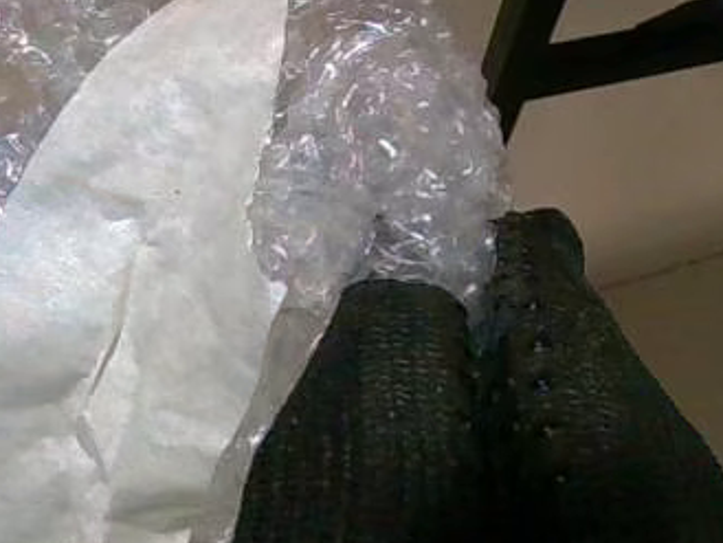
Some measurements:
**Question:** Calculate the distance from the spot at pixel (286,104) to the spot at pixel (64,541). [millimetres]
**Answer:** roughly 62 mm

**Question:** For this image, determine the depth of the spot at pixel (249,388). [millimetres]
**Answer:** roughly 97 mm

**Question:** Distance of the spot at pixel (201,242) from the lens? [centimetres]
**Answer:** roughly 10.0 cm

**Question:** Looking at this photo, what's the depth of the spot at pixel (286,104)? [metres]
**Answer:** roughly 0.096 m

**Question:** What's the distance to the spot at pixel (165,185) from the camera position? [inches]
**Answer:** roughly 4.1 in

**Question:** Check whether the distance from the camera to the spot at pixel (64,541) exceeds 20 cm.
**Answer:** no

